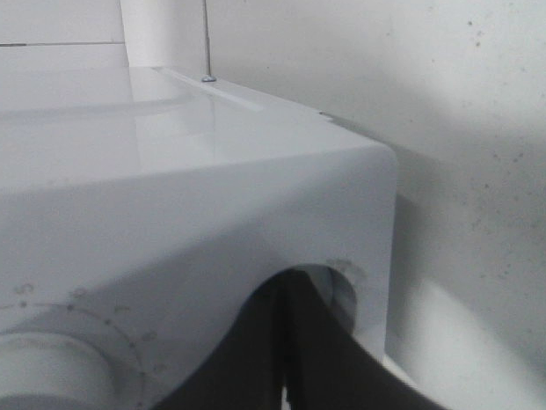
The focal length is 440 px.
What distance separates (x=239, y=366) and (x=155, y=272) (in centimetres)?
2.9

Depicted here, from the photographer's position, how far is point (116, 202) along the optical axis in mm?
87

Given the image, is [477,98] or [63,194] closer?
[63,194]

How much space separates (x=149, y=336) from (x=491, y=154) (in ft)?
0.28

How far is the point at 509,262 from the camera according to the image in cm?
10.3

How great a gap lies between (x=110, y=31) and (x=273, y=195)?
2.313 feet

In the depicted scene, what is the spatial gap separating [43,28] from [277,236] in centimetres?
71.5

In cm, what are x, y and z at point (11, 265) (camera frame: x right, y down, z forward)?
(-4.8, 1.1, 8.2)

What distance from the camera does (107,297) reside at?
3.51 inches

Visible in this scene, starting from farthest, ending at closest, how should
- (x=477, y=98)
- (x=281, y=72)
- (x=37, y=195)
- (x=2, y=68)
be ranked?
(x=2, y=68) → (x=281, y=72) → (x=477, y=98) → (x=37, y=195)

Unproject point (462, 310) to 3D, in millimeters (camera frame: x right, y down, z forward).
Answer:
(50, 28, 120)

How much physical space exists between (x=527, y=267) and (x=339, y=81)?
93 millimetres

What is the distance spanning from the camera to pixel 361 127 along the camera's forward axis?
151mm

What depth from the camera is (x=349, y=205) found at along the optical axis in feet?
0.36

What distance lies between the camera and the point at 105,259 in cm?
8.8

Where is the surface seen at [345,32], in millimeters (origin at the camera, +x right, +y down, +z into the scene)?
(26, -62, 157)

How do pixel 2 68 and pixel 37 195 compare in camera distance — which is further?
pixel 2 68

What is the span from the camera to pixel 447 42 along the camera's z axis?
111 mm

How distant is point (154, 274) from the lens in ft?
0.30

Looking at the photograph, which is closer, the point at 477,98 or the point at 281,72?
the point at 477,98

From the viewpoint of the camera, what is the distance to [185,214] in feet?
0.30

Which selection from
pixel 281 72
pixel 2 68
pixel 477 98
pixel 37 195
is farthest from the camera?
pixel 2 68
